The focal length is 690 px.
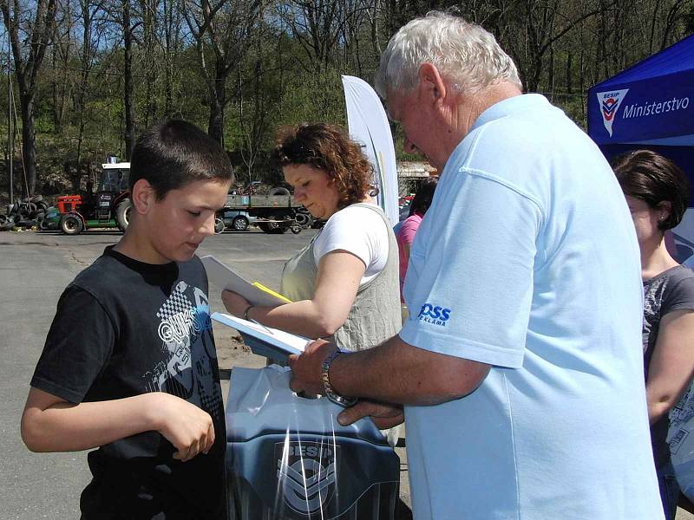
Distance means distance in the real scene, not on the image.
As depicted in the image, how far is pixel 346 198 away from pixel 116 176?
20.7 meters

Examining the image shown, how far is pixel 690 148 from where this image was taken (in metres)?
5.18

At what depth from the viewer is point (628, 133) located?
4.61m

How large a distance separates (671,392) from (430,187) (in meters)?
3.74

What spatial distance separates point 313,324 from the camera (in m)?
2.06

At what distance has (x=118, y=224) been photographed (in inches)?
802

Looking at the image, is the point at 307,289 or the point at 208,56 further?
the point at 208,56

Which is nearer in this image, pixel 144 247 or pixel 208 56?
pixel 144 247

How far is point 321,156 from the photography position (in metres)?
2.43

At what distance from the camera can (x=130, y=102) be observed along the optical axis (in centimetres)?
3041

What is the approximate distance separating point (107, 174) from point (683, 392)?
70.2 ft

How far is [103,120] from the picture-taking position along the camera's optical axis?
39.2 metres

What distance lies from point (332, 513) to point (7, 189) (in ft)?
124

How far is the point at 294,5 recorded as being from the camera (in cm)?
3544

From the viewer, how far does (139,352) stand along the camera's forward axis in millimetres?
1539

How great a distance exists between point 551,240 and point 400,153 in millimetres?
31661

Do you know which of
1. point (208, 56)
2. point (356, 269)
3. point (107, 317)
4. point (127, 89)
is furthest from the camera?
point (208, 56)

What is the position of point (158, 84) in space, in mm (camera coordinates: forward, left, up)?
(31422, 8639, 8043)

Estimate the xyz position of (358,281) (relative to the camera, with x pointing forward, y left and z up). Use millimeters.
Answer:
(2176, -37, -67)

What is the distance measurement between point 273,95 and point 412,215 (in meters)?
35.3

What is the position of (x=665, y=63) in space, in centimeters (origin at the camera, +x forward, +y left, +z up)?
(445, -207, 127)

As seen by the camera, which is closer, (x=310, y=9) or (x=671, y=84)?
(x=671, y=84)

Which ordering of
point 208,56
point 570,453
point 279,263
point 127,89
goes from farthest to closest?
1. point 208,56
2. point 127,89
3. point 279,263
4. point 570,453
